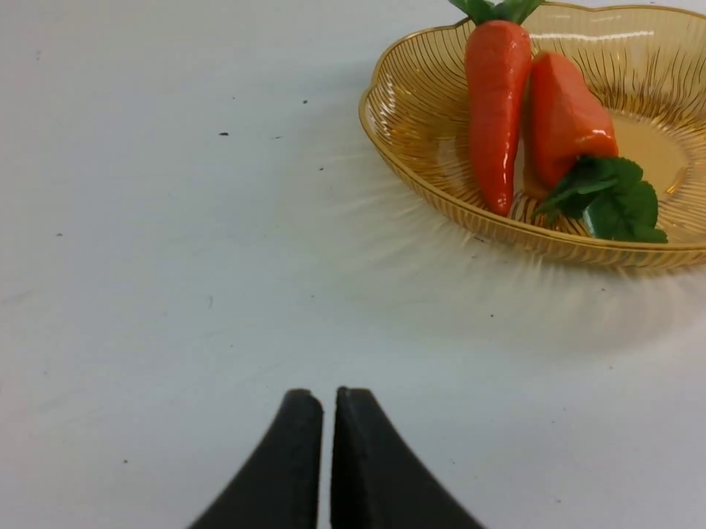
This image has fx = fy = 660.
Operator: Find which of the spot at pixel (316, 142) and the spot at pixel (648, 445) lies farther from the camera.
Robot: Looks like the spot at pixel (316, 142).
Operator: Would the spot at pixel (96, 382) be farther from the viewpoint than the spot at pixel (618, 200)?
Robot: No.
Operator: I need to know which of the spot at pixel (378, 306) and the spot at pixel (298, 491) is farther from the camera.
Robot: The spot at pixel (378, 306) sits farther back.
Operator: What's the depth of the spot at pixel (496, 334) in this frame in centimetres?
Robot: I'd say 30.1 cm.
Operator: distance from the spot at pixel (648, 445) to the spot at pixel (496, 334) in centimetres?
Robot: Estimated: 7.3 cm.
